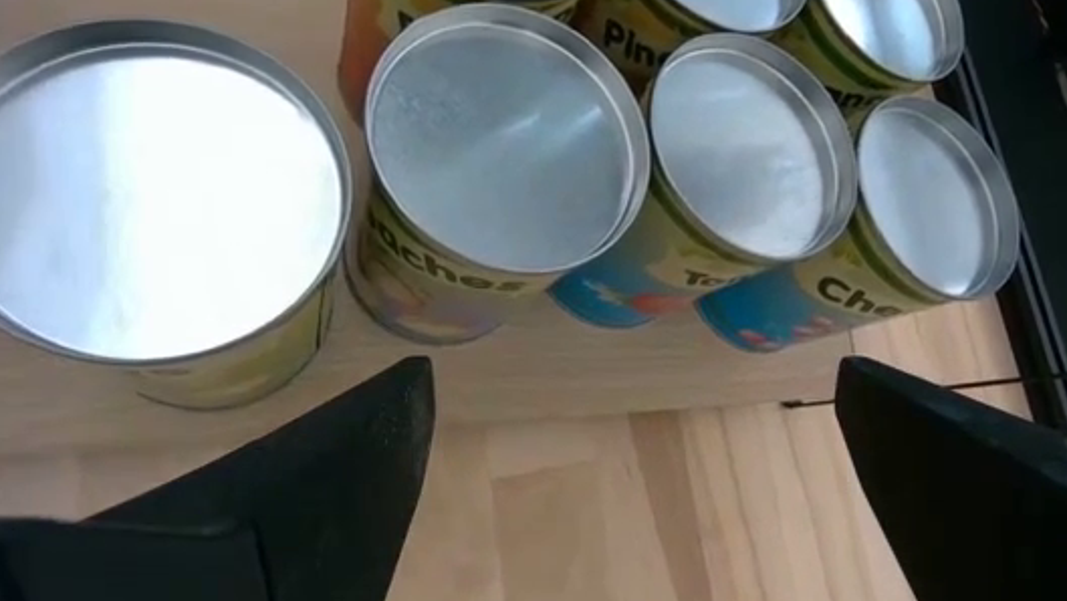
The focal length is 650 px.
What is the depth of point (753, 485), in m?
0.319
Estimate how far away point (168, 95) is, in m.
0.120
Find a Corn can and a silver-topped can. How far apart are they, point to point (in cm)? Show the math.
Corn can: pixel (874, 35), depth ≈ 21.5 cm
Silver-topped can: pixel (922, 255), depth ≈ 19.3 cm
Gap across the image ≈ 7.3 cm
Depth gap = 21.5 - 19.3 = 2.2 cm
Straight-line distance = sqrt(gap across the image^2 + depth gap^2) = sqrt(7.3^2 + 2.2^2) = 7.6 cm
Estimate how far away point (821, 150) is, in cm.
19.5
